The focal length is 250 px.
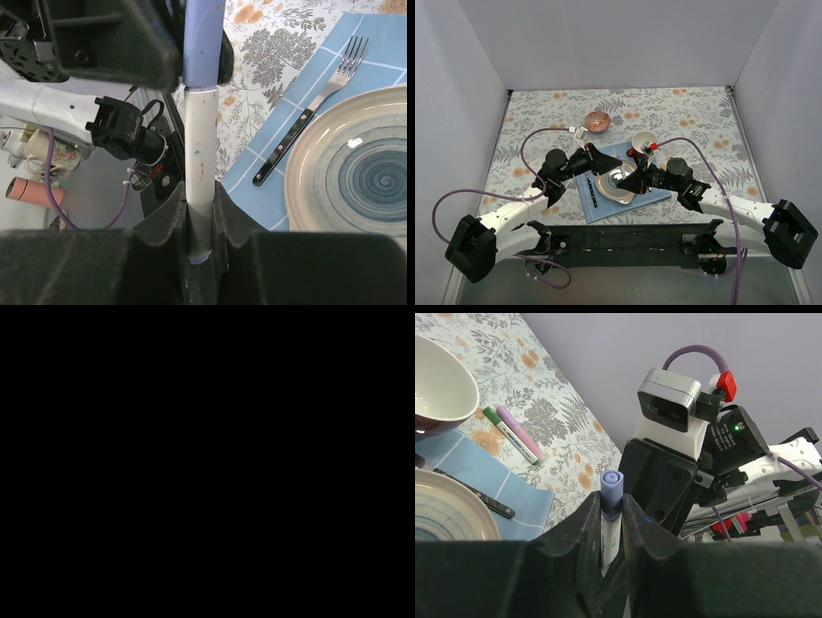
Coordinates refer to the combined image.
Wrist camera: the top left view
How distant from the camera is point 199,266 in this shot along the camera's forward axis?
338 mm

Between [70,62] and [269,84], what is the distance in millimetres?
318

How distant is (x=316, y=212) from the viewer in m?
0.255

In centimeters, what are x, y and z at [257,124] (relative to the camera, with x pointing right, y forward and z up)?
(7.9, 36.8, 4.5)

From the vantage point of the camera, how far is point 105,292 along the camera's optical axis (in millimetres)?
30

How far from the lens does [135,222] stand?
0.468 m

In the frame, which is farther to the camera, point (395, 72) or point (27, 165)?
point (27, 165)

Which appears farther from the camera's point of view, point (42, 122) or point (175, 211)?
point (42, 122)

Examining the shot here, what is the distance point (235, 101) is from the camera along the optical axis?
1.368ft

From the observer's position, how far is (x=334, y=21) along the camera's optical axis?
34.8 cm

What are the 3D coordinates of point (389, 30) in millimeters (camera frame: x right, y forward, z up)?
(211, 281, 142)

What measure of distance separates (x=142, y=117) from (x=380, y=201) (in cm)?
36.0

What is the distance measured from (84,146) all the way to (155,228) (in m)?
0.772

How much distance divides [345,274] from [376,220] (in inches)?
9.32

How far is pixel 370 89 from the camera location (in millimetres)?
277

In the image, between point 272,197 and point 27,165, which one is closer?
point 272,197

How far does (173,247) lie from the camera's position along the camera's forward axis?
0.204ft
